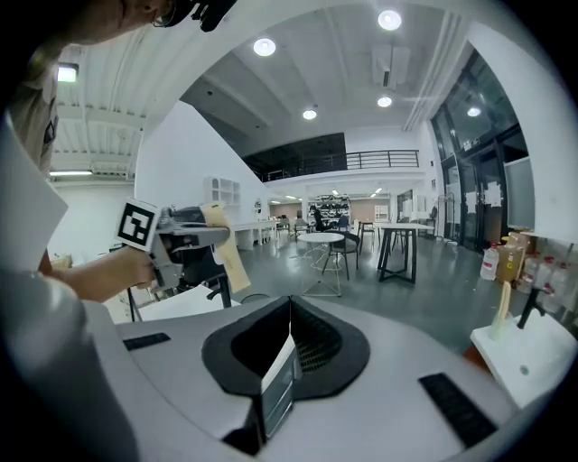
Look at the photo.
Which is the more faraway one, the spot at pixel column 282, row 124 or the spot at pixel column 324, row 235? The spot at pixel column 282, row 124
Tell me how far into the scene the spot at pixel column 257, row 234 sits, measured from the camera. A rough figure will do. Approximately 15 feet
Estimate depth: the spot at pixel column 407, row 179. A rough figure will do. Approximately 15 feet
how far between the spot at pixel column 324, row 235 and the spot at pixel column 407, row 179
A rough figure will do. Approximately 19 feet
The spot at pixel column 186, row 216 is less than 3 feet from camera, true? No
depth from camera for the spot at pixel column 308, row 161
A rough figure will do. Approximately 23 feet
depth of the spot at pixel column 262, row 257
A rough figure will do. Approximately 10 feet
